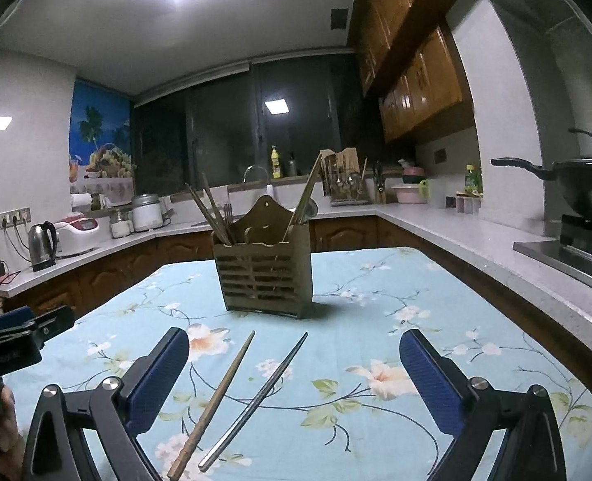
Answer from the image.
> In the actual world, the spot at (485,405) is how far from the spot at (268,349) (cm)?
27.4 cm
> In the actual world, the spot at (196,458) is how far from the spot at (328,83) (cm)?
239.5 cm
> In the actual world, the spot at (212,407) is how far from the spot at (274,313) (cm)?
20.5 cm
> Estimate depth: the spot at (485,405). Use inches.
1.9 in
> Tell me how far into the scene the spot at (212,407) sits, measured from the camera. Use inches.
7.6 in
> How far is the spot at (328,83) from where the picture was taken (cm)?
191.4 cm
